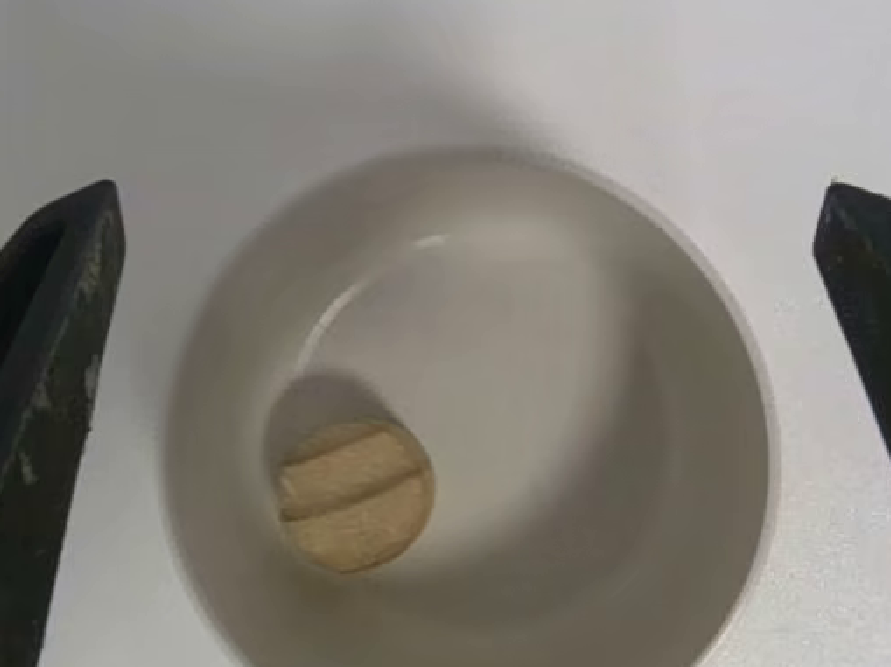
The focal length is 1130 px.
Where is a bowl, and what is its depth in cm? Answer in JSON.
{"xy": [463, 300], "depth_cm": 26.3}
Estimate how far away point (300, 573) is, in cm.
24.6
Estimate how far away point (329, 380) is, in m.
0.266
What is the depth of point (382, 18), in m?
0.280
